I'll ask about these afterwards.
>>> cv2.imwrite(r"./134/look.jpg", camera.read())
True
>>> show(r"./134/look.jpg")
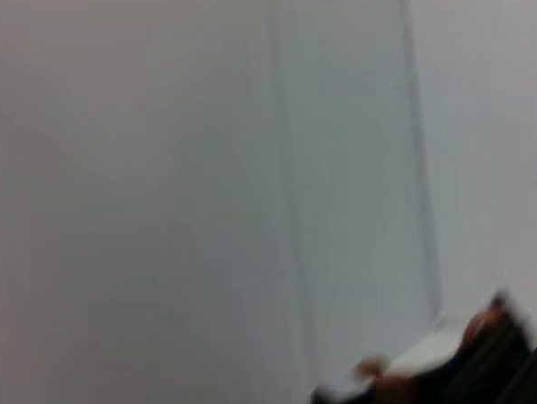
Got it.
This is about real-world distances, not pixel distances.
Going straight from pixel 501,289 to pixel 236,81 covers 59.9cm.
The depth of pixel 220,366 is 52.0cm.
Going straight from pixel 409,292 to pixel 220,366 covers 44.0cm.
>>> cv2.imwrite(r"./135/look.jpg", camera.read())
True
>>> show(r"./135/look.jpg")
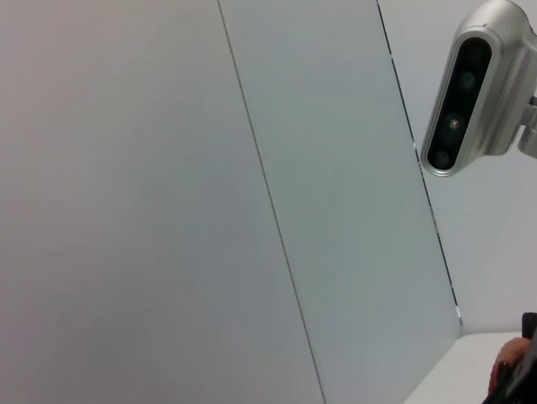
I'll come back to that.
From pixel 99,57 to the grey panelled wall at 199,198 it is 14.2cm.
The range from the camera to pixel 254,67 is 57.6cm.
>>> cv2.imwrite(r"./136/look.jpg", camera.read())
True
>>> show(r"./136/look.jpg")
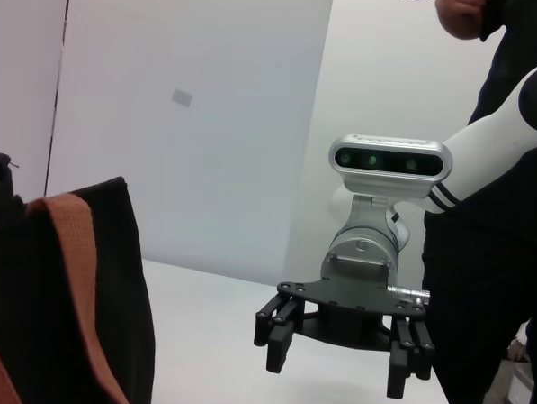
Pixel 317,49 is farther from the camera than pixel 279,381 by 29.7cm.
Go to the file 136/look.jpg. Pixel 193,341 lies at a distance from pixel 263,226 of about 31.2cm.
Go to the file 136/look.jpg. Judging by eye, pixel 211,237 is 90.4cm from the camera.
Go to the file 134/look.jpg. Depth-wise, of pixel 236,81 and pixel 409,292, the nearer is pixel 236,81.
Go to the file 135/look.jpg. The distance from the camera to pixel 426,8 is 80.7cm.
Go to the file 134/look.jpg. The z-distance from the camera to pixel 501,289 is 90.1cm.
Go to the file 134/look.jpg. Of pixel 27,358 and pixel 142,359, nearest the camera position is pixel 27,358.
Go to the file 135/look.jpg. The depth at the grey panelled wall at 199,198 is 48.2cm.
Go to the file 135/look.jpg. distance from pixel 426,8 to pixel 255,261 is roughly 50.1cm
